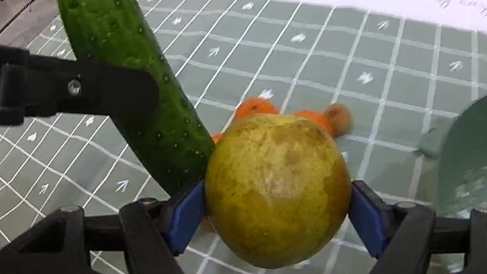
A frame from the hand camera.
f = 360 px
Prompt: If the camera image were flipped horizontally, on which side of the cucumber would the yellow-green round fruit at pixel (276,183) appear, left or right?
A: right
B: left
Response: B

Prompt: If the image were spun a whole turn in its own plane, would the yellow-green round fruit at pixel (276,183) lie to the right or left of the cucumber?
A: left
B: right
Response: B

Prompt: Treating the image as a 2D array with row 0 at the bottom, is the cucumber in a lower-numbered row than the yellow-green round fruit at pixel (276,183)?
A: yes
B: no
Response: B

